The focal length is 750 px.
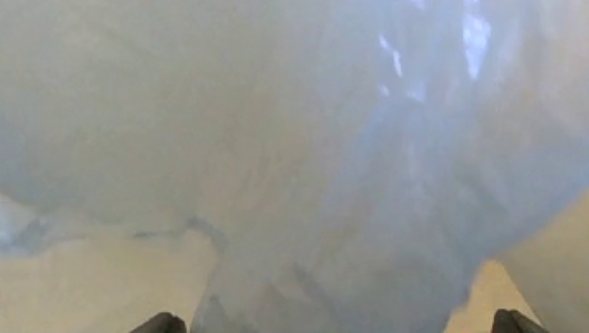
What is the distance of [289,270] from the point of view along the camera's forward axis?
0.521 feet

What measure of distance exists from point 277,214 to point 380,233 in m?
0.024

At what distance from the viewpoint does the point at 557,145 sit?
0.489 ft

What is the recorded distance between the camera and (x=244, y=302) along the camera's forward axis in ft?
0.527

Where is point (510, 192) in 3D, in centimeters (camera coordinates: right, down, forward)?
(4.4, 0.5, 15.0)

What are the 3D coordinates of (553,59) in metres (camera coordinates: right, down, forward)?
(0.053, -0.022, 0.149)

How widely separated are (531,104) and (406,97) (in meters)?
0.026

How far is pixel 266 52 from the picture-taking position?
0.162 meters

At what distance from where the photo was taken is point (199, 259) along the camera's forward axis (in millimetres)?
171

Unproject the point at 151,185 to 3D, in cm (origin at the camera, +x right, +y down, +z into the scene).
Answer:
(-3.2, 0.5, 17.2)

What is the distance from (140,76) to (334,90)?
0.042m

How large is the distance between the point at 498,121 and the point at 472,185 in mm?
14

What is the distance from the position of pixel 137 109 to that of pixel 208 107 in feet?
0.051

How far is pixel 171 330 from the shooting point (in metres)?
0.134

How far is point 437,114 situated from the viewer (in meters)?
0.154

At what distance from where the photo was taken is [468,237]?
151 mm

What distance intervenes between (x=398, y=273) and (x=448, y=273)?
0.41 inches

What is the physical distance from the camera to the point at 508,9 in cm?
15.0
